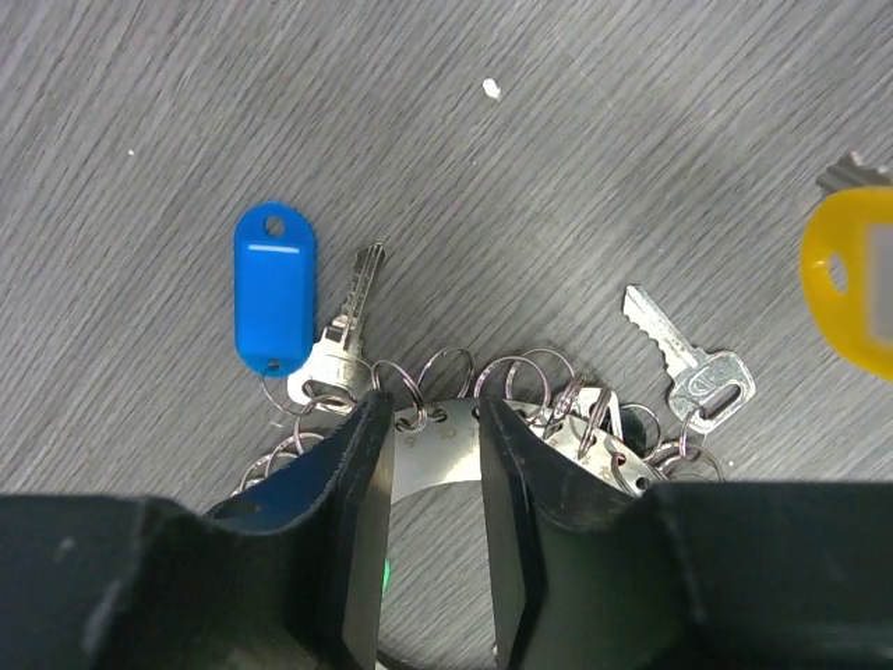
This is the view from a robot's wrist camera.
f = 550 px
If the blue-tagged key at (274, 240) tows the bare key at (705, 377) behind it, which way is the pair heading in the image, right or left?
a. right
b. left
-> b.
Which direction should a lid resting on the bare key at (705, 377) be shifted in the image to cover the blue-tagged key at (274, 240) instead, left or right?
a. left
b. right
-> a.
